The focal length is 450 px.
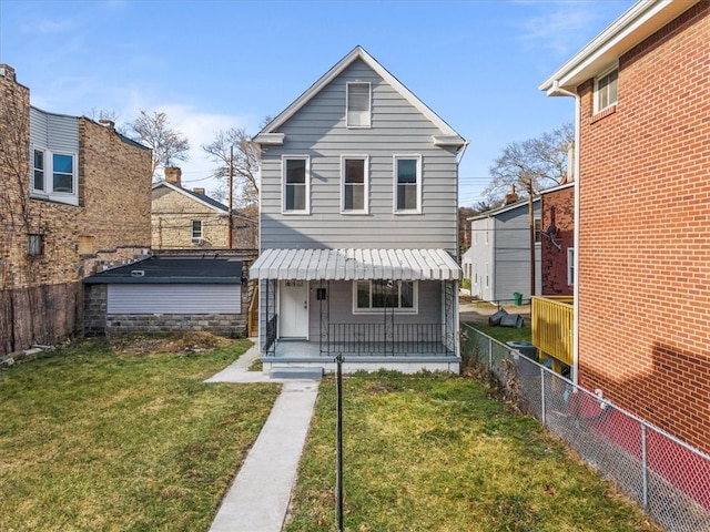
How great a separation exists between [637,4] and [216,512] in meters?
9.01

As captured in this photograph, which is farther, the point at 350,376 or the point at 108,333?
the point at 108,333

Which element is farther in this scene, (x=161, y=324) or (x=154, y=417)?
(x=161, y=324)

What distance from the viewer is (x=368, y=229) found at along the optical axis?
13.6 metres

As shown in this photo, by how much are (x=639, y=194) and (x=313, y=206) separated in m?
8.69

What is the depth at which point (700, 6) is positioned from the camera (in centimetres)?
582

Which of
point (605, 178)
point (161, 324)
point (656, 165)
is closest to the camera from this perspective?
point (656, 165)

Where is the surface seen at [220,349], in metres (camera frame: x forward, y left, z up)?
(15.48, 4.68, -2.91)

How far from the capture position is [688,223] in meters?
6.05

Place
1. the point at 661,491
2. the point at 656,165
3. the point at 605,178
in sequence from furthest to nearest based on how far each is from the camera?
the point at 605,178
the point at 656,165
the point at 661,491

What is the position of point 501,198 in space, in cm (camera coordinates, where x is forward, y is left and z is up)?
(5128, -1691, 772)

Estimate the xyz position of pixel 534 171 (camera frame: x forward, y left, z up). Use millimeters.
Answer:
(48250, -19390, 10266)

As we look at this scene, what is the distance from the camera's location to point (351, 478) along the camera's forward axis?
21.1ft

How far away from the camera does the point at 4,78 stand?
1393 centimetres

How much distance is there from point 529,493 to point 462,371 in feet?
21.1

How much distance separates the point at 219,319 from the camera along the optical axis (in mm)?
17766

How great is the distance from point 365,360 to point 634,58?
29.0ft

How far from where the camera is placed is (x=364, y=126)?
13.6 meters

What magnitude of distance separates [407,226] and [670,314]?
8000 mm

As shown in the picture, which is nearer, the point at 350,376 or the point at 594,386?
the point at 594,386

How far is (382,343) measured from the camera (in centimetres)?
1376

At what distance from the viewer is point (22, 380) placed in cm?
1142

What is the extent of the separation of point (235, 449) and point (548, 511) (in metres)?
4.80
